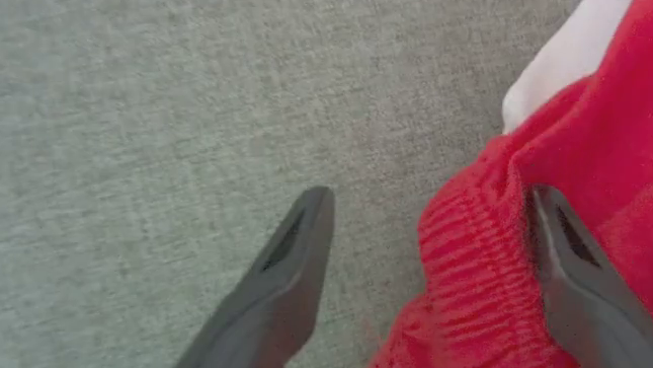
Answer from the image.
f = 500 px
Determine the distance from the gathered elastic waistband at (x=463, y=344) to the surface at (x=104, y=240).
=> About 0.079 meters.
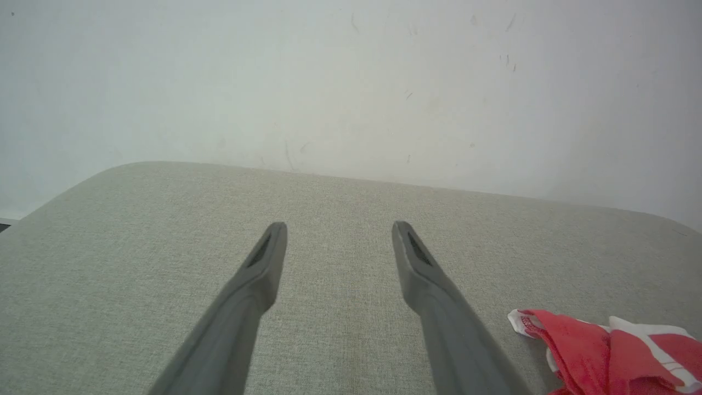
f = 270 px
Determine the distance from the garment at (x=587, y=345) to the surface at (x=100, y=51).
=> About 0.817 meters.
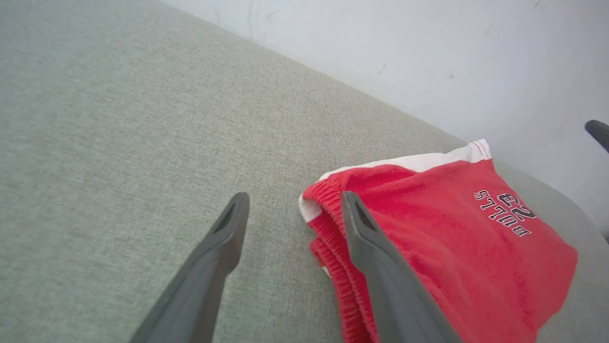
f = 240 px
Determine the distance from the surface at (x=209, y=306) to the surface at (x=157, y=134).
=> About 0.145 meters.
